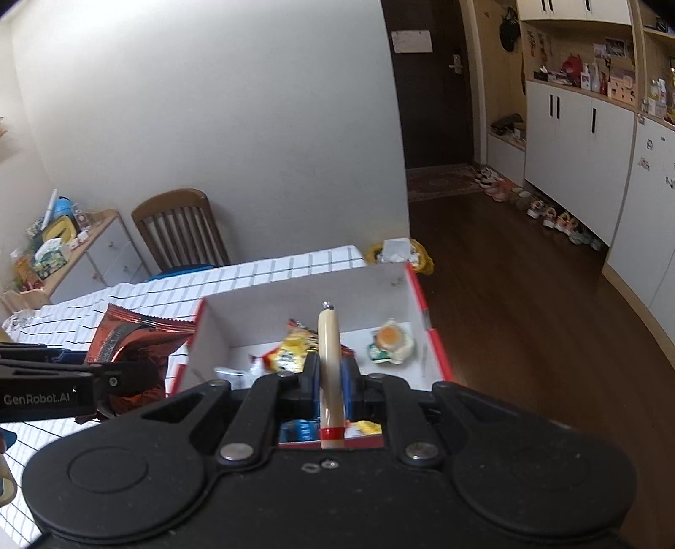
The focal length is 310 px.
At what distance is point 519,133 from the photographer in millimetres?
1914

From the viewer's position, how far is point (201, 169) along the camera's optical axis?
44.17 inches

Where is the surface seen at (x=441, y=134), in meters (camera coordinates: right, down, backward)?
(0.997, -1.404, -2.513)

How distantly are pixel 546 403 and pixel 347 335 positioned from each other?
101.8 centimetres

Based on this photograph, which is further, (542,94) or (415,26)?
(415,26)

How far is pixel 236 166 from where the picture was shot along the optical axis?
113.2 centimetres

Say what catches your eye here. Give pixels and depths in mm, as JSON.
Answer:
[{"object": "sausage stick", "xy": [329, 359], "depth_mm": 128}]

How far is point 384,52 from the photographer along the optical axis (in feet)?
2.919

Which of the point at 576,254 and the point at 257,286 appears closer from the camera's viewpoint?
the point at 257,286

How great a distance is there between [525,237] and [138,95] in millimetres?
2231

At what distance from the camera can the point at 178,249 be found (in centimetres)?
130.3

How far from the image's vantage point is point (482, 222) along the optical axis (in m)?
1.951

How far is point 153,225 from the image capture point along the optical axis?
1.231 m

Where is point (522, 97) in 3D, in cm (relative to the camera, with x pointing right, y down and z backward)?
(162.9, -163.3, -195.8)

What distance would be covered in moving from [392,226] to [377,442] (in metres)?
1.225

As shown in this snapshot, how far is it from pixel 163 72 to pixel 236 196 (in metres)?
0.619

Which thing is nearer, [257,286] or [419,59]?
[257,286]

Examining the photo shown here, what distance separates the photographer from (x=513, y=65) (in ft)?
6.066
